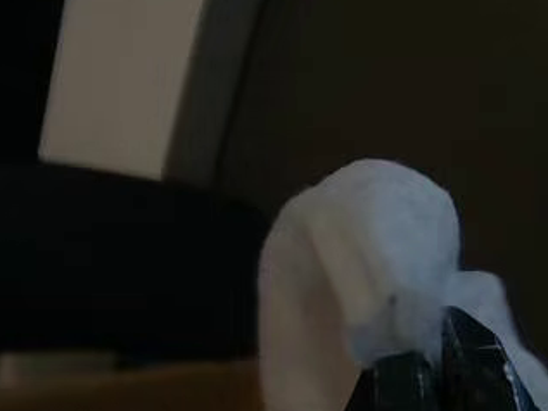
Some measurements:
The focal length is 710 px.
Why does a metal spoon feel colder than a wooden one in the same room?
Metal conducts heat away from your hand faster than wood does, so it feels colder.

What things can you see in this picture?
I can see a soft white cloth or tissue, black gripper tips, a pale panel-like shape, a large dark shape and a brownish-orange surface.

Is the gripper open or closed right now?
Closed on something soft

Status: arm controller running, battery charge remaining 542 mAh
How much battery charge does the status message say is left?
The status message says 542 mAh of charge is left.

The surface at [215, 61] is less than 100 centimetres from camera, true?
Yes.

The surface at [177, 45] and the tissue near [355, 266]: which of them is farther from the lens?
The surface at [177, 45].

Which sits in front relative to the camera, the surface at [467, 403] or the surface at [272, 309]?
The surface at [467, 403].

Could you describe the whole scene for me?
The view is dim and blurry, with a soft white piece of material bunched up at the dark gripper tips in the lower right. Behind it are large dark areas, with a pale panel-like shape at the upper left. A brownish-orange surface shows along the bottom left.

